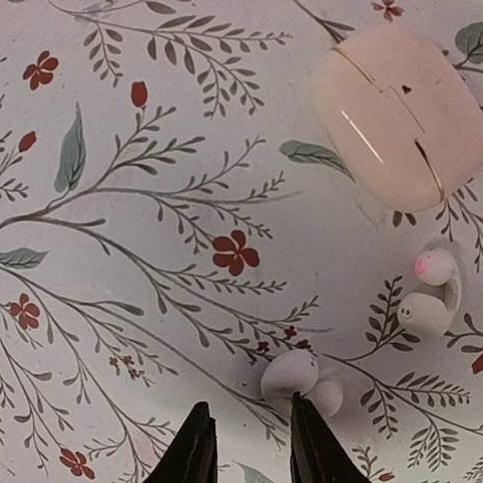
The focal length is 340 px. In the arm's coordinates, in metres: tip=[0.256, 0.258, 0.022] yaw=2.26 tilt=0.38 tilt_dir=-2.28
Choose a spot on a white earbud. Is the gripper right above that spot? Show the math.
White earbud: at (426, 314)
Going straight down, the gripper lands at: (255, 389)
Offset right in the image ≈ 0.052 m
Offset up in the image ≈ 0.030 m
Image right, in the arm's axes = (cos(yaw), sin(yaw)) = (cos(2.26), sin(2.26)) = (-0.636, 0.772)
Image up, in the arm's axes = (-sin(yaw), cos(yaw)) = (-0.772, -0.636)
Move = offset right · image right + offset up · image up = 0.052 · (-0.636, 0.772) + 0.030 · (-0.772, -0.636) = (-0.056, 0.021) m
Target = tip + move = (0.256, 0.258) + (-0.056, 0.021) = (0.200, 0.279) m
Distance to move = √((-0.056)² + 0.021²) = 0.060 m
Lined up (within 0.02 m)? 0.060 ≥ 0.02, so no
